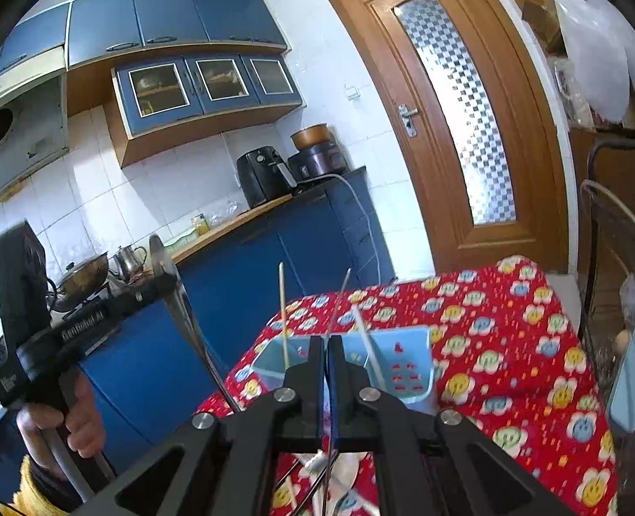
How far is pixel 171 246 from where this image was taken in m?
1.076

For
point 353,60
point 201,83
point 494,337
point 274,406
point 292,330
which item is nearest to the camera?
point 274,406

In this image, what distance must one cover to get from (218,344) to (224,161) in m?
1.065

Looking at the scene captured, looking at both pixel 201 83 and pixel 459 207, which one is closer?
pixel 201 83

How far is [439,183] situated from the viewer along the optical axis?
1.271 meters

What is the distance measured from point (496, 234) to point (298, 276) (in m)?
1.068

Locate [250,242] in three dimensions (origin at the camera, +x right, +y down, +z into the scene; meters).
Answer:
(-0.241, -0.058, 0.934)

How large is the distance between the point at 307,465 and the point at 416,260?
5.071 feet

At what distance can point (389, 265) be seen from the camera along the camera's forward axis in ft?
5.581

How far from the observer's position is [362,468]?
0.206 meters

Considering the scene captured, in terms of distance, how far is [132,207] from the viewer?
102.5cm

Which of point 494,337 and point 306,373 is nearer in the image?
point 306,373

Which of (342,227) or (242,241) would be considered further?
(342,227)

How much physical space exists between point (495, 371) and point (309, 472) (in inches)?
9.70

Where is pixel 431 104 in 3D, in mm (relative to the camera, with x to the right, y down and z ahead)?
(564, -784, 1078)

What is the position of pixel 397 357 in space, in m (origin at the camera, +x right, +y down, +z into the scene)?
(0.085, 0.104, 0.256)

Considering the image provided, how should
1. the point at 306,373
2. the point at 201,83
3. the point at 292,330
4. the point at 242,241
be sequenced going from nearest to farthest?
the point at 306,373
the point at 292,330
the point at 242,241
the point at 201,83

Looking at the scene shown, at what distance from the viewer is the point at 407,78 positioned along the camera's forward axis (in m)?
1.069

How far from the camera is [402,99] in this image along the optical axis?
114.9 centimetres

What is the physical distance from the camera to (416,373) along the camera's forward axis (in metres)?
0.254

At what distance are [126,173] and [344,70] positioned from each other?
4.240 feet

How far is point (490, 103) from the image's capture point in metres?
0.903

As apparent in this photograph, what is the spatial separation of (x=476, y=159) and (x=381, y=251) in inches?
31.95
